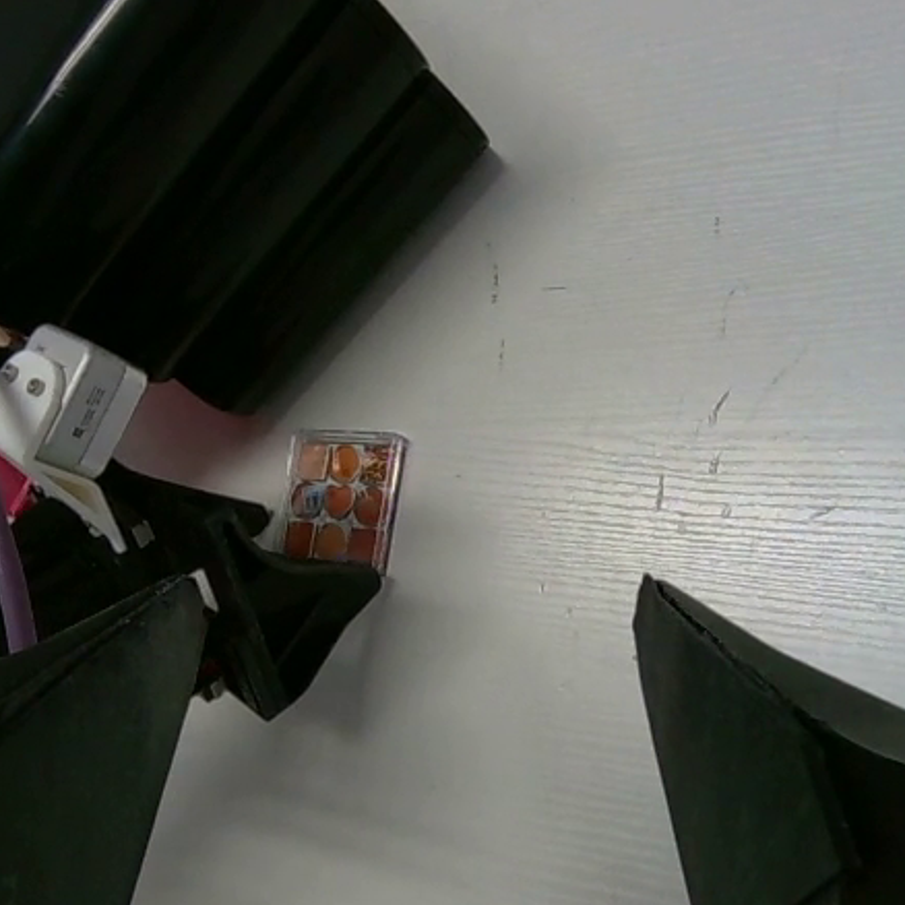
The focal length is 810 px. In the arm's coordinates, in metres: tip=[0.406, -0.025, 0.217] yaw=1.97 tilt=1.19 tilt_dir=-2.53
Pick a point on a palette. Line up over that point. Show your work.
Palette: at (339, 509)
Where the gripper would land: (679, 661)
Gap right in the image ≈ -0.166 m
Gap up in the image ≈ 0.080 m
Image right, in the arm's axes = (cos(yaw), sin(yaw)) = (cos(1.97), sin(1.97)) = (-0.389, 0.921)
Image up, in the arm's axes = (-sin(yaw), cos(yaw)) = (-0.921, -0.389)
Move = gap right * image right + gap up * image up = -0.166 * (-0.389, 0.921) + 0.080 * (-0.921, -0.389) = (-0.009, -0.184) m
Goal = tip + move = (0.406, -0.025) + (-0.009, -0.184) = (0.397, -0.209) m
Length of the move = sqrt((-0.009)^2 + (-0.184)^2) = 0.184 m
Lined up to begin with (within 0.02 m)? 0.184 >= 0.02, so no
